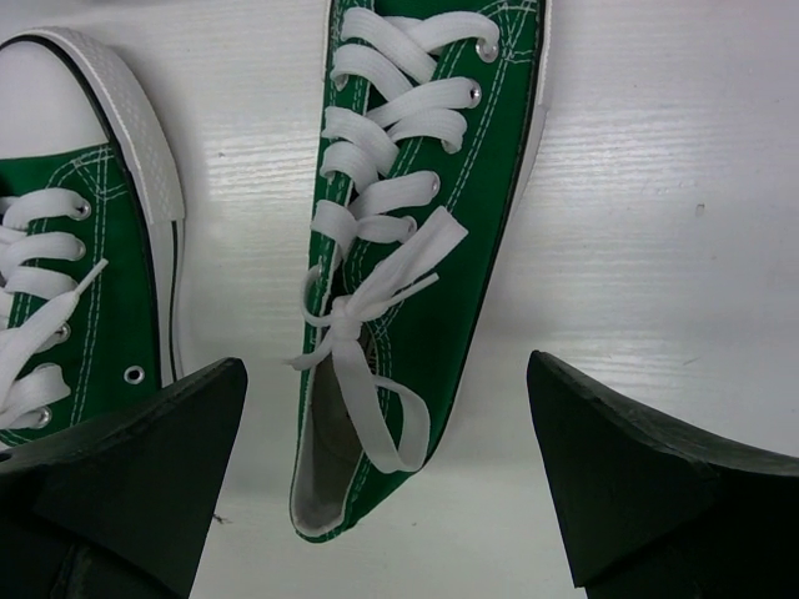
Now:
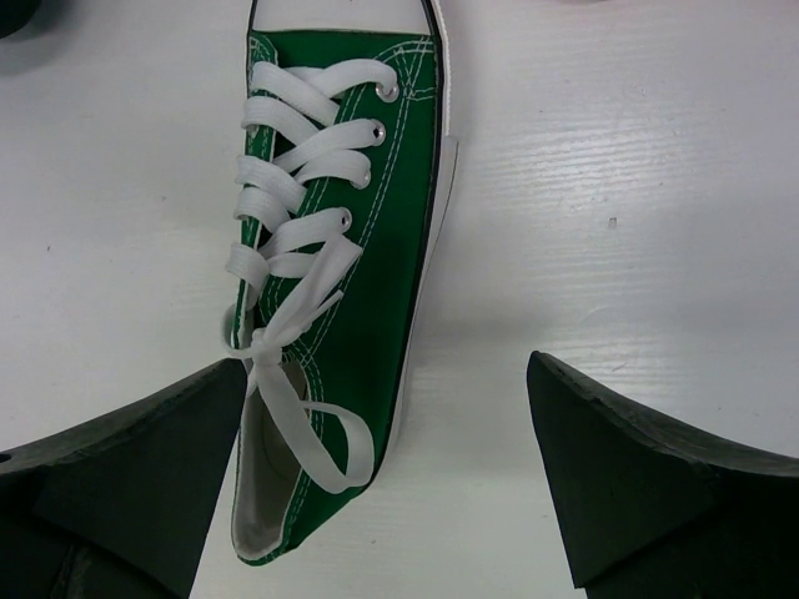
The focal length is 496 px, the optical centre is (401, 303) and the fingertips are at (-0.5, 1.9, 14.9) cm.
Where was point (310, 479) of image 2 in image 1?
[368, 458]
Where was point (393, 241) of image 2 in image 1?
[477, 212]
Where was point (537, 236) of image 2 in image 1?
[618, 219]
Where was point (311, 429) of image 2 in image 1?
[377, 405]
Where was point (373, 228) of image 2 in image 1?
[459, 197]
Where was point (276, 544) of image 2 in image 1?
[338, 522]
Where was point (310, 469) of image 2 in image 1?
[368, 447]
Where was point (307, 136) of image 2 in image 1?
[401, 92]
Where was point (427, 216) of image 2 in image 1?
[511, 188]
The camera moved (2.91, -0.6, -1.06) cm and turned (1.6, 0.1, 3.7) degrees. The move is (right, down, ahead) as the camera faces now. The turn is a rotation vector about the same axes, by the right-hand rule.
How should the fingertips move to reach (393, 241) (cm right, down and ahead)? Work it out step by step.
In image 1: (477, 212)
Lens distortion: small
With the camera's turn undone = (477, 212) rotated by (-1.6, -0.1, -3.7) degrees = (470, 222)
Shift in x = 470 - 393 = 77 px
Pixels from centre = 470 - 401 = 69 px
Depth = (focal length · move right - pixels from centre · move ahead) / shift = (496 · 2.91 - 69 · (-1.06)) / 77 = (1443.36 - (-73.14)) / 77 = 1516.5 / 77 = 19.7 cm
Right of the camera = (x - centre x) · depth / focal length = (393 - 401) · 19.7 / 496 = -0.3 cm
Down from the camera = (y - centre y) · depth / focal length = (241 - 303) · 19.7 / 496 = -2.5 cm
Offset = (right, down, depth) - fingertips = (-0.3, -2.5, 19.7) - (-0.5, 1.9, 14.9) = (0.2, -4.4, 4.8) cm
Between the fingers? no
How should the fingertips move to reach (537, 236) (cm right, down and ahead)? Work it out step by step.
In image 1: (618, 219)
Lens distortion: small
With the camera's turn undone = (618, 219) rotated by (-1.6, -0.1, -3.7) degrees = (611, 220)
Shift in x = 611 - 537 = 74 px
Pixels from centre = 611 - 401 = 210 px
Depth = (focal length · move right - pixels from centre · move ahead) / shift = (496 · 2.91 - 210 · (-1.06)) / 74 = (1443.36 - (-222.6)) / 74 = 1665.96 / 74 = 22.5 cm
Right of the camera = (x - centre x) · depth / focal length = (537 - 401) · 22.5 / 496 = 6.2 cm
Down from the camera = (y - centre y) · depth / focal length = (236 - 303) · 22.5 / 496 = -3.0 cm
Offset = (right, down, depth) - fingertips = (6.2, -3.0, 22.5) - (-0.5, 1.9, 14.9) = (6.7, -4.9, 7.6) cm
Between the fingers? no
